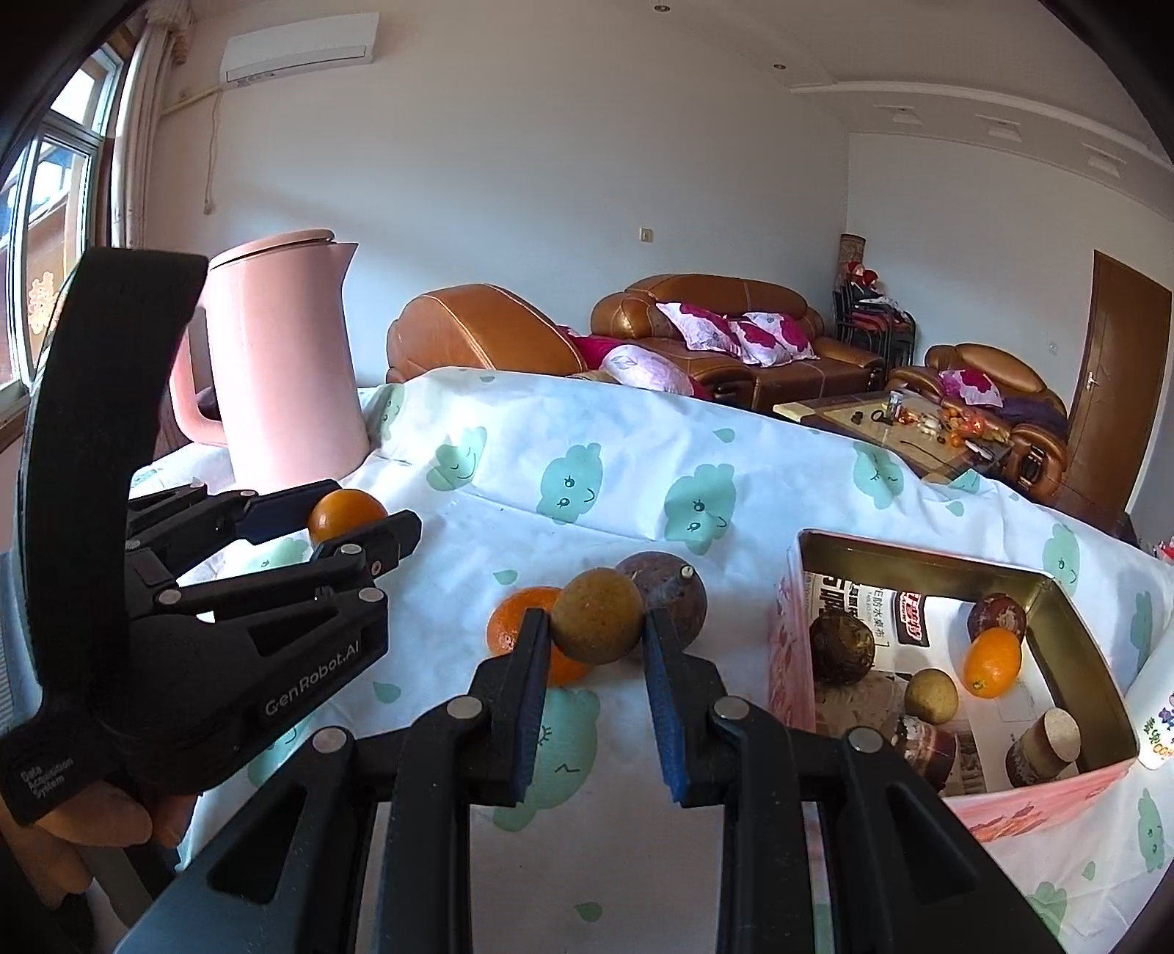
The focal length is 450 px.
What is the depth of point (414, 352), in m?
1.51
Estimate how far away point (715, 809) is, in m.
0.13
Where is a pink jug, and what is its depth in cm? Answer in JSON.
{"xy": [283, 372], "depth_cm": 28.4}
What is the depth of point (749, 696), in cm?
18.1
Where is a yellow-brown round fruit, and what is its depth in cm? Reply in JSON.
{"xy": [596, 614], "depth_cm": 11.1}
